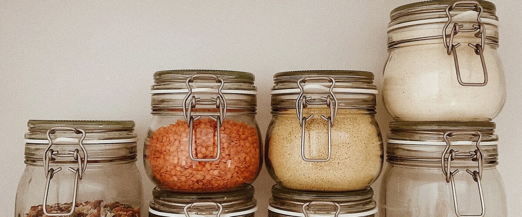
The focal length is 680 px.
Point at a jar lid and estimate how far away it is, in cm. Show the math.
Location: (81, 140)
Endpoints: (24, 140), (136, 140)
Apparent size = 136 - 24 = 112 px
Actual size ≈ 10.2 cm
Depth = focal length · actual size / apparent size = 680 · 10.2 / 112 = 61.9 cm
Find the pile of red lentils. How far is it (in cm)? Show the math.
Location: (204, 147)
Endpoints: (147, 159), (259, 153)
Apparent size = √((259 - 147)² + (159 - 153)²) = 112 px
Actual size ≈ 10.0 cm
Depth = focal length · actual size / apparent size = 680 · 10.0 / 112 = 60.7 cm
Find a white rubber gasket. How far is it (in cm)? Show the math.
Location: (78, 140)
Endpoints: (23, 140), (137, 140)
Apparent size = 137 - 23 = 114 px
Actual size ≈ 10.3 cm
Depth = focal length · actual size / apparent size = 680 · 10.3 / 114 = 61.4 cm
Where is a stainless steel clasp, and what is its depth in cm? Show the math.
Location: (192, 118)
Endpoints: (202, 161), (205, 74)
Apparent size = √((205 - 202)² + (161 - 74)²) = 87 px
Actual size ≈ 7.7 cm
Depth = focal length · actual size / apparent size = 680 · 7.7 / 87 = 60.2 cm
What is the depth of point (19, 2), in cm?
72.3
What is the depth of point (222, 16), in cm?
73.0
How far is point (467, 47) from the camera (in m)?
0.619
